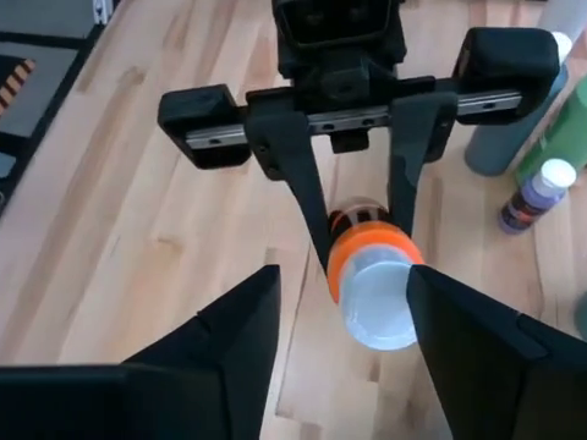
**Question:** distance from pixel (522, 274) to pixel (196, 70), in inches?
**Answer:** 18.3 inches

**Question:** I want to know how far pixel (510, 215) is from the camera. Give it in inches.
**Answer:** 14.7 inches

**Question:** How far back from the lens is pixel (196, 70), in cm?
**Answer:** 53.8 centimeters

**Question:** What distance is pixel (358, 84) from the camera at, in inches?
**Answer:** 7.3 inches

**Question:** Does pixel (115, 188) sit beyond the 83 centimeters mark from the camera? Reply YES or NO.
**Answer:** NO

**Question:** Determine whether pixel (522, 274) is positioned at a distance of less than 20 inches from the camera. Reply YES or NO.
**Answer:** YES

